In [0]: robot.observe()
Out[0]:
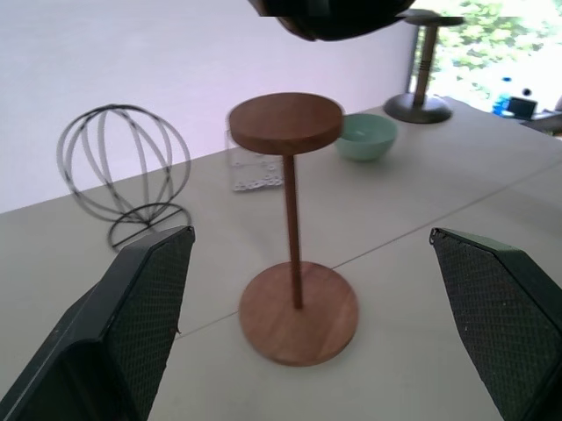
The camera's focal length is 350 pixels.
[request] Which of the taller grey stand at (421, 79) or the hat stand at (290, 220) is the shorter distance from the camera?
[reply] hat stand
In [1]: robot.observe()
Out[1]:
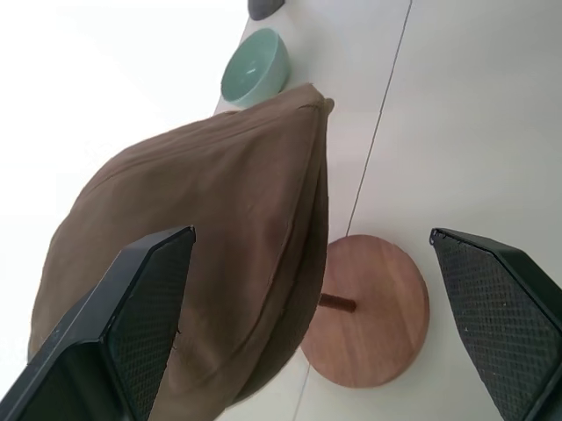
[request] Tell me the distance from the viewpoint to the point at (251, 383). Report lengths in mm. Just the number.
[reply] 107
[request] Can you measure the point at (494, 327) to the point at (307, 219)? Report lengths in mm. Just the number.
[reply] 61
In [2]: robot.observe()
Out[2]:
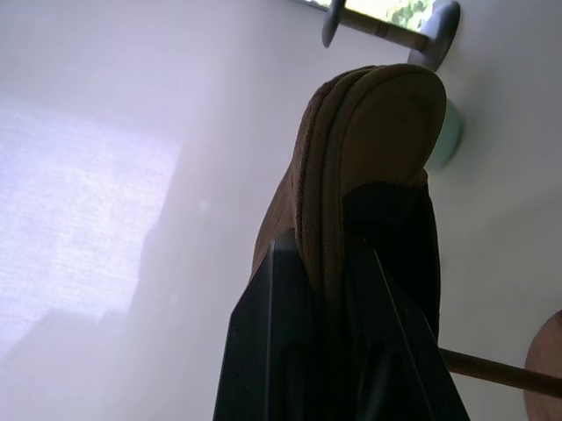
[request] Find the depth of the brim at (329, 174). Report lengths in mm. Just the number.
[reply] 74
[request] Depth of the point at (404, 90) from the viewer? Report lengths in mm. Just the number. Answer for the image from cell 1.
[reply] 380
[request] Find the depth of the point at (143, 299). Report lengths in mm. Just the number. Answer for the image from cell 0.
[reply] 69
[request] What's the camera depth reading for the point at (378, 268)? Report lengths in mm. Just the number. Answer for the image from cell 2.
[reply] 71
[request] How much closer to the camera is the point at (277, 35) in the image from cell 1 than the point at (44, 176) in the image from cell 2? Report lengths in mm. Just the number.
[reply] 108
